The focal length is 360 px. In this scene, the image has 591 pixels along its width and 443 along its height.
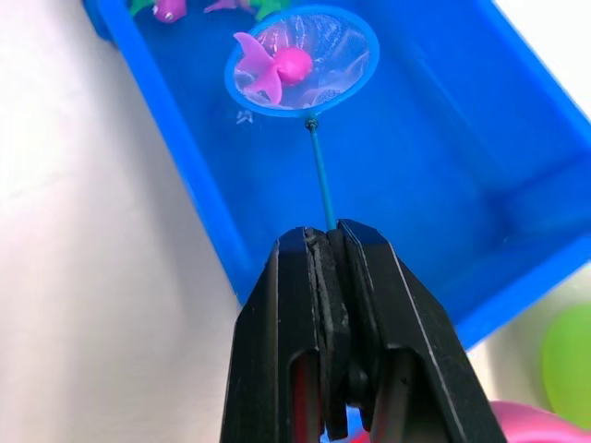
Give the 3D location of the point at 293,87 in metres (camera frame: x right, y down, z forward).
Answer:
(-0.001, -0.064, 0.177)

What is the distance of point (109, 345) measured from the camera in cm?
17.9

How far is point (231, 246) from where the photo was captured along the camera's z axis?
0.121 meters

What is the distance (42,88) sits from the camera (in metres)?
0.219

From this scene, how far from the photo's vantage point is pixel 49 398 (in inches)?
6.60

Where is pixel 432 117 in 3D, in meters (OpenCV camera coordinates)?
(0.083, -0.061, 0.217)

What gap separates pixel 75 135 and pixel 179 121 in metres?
0.108

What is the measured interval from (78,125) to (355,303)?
217mm

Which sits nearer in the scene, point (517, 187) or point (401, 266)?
point (401, 266)

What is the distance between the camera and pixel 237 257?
119 millimetres

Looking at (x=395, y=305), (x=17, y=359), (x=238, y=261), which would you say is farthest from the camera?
(x=17, y=359)

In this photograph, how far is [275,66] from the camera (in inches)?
6.91

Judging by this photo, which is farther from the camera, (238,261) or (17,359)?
(17,359)

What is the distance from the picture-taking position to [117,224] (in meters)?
0.199

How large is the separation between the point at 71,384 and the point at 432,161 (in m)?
0.221

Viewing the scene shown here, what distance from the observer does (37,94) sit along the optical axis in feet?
0.713

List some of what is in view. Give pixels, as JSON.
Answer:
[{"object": "net", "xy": [302, 59]}]

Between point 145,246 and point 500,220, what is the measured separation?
0.198 metres
